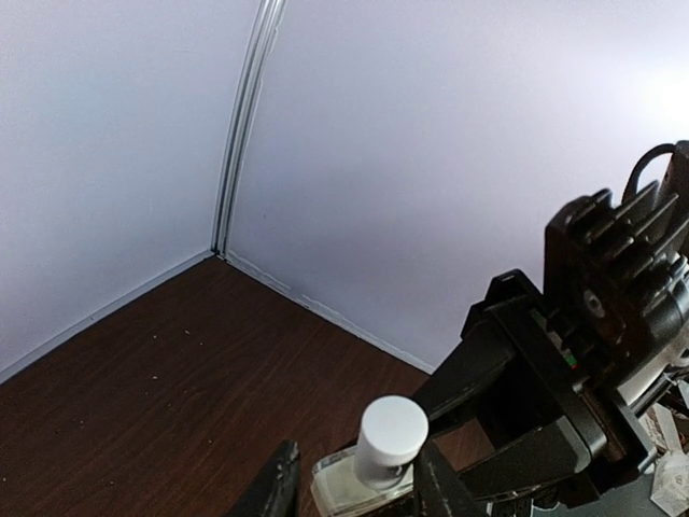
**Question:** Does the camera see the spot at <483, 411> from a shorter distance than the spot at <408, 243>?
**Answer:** Yep.

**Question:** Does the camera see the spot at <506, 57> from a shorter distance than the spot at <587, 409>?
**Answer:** Nope.

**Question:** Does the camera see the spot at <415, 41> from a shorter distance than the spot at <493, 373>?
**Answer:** Nope.

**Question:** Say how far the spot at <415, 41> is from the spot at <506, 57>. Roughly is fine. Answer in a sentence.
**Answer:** They're about 6 in apart.

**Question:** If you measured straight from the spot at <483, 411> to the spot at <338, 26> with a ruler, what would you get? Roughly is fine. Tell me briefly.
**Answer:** Just about 26 in.

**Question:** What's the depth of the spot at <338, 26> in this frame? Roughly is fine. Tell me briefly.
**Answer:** Approximately 22 in.

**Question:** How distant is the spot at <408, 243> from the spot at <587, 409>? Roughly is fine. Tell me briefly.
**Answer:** Approximately 22 in.

